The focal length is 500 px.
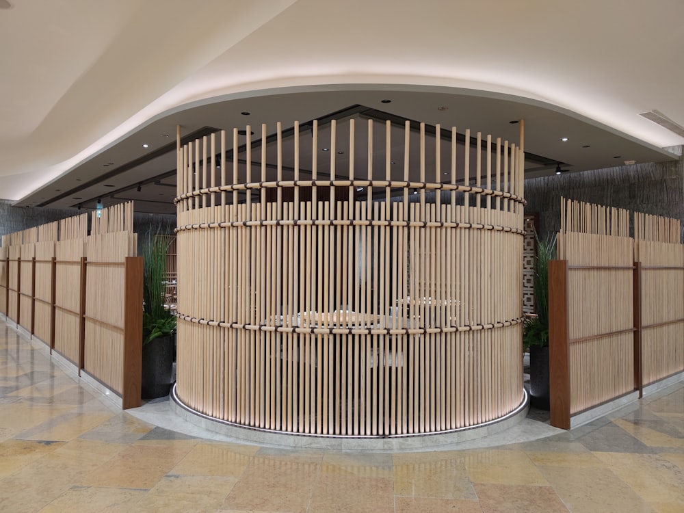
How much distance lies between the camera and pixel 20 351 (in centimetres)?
729

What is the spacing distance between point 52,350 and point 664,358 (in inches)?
300

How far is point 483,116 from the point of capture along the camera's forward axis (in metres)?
4.87

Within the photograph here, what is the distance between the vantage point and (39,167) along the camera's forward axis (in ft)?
30.4

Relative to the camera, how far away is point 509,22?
11.8ft

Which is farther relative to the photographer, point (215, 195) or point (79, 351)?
point (79, 351)

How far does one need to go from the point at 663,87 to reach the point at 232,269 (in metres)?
4.55

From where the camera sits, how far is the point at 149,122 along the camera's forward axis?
205 inches

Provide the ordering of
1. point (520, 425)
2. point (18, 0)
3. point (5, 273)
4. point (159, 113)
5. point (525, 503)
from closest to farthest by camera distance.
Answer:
point (525, 503) → point (18, 0) → point (520, 425) → point (159, 113) → point (5, 273)

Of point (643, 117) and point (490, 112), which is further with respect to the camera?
point (643, 117)

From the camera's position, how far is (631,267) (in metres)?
4.88

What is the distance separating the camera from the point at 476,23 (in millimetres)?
3602

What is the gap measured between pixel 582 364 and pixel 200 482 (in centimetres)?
312

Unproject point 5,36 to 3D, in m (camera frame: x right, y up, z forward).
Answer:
(-2.72, 1.77, 4.02)

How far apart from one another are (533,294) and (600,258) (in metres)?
4.72

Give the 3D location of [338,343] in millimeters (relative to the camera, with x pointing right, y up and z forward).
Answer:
(-22, -616, 3547)

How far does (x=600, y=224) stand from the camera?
4.59m

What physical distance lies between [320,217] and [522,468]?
2166mm

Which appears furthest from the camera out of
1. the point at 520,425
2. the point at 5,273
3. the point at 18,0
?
the point at 5,273

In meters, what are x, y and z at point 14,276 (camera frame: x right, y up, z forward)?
(-6.54, -0.40, 9.94)

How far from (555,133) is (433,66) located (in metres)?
1.95

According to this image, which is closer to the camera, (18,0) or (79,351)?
(18,0)

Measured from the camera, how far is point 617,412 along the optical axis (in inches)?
177
